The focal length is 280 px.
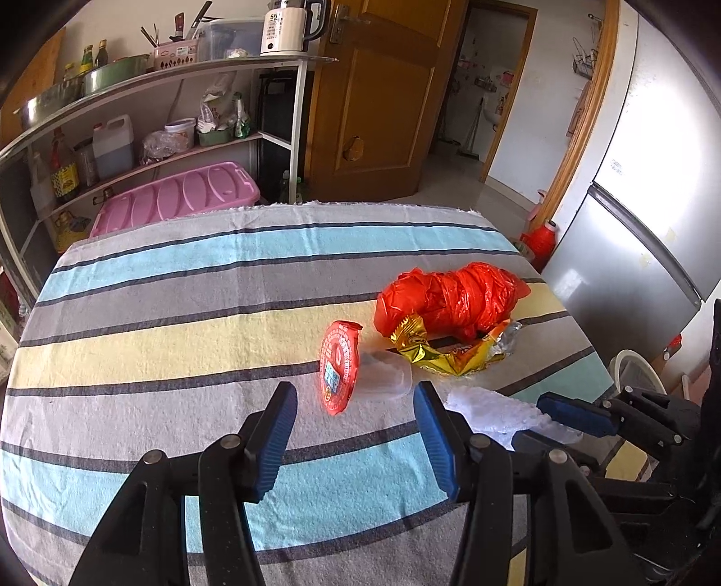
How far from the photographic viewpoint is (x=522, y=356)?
0.638ft

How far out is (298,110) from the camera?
0.685 m

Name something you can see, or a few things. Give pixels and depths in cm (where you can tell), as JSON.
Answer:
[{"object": "red lid", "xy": [343, 374], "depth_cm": 12.7}, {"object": "striped tablecloth", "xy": [180, 325], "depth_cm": 16.5}, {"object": "pink lidded box", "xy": [180, 199], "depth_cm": 62.3}, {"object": "wooden door", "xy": [374, 99], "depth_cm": 91.5}, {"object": "loaded shelf rack", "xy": [158, 113]}, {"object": "silver fridge", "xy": [631, 226]}]

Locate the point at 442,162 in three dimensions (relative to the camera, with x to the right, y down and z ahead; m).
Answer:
(0.833, -1.495, 2.334)

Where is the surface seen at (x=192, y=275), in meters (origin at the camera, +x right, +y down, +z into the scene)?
(-0.136, -0.033, 0.197)

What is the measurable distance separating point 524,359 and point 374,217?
20.9 cm

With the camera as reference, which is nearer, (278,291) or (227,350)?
(227,350)

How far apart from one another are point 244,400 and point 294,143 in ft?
2.929

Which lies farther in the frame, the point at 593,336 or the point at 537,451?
the point at 593,336

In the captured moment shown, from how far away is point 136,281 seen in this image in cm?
18.3

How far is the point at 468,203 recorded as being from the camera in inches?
67.78

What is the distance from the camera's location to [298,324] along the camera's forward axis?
0.183m

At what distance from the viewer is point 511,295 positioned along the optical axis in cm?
17.1

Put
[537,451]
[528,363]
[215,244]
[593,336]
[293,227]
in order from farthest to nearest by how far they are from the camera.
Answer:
[593,336] → [293,227] → [215,244] → [528,363] → [537,451]

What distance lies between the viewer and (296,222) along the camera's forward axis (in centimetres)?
26.2

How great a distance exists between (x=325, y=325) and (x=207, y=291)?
9.6 cm

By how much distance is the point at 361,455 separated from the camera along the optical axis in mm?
133

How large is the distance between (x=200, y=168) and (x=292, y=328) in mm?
965
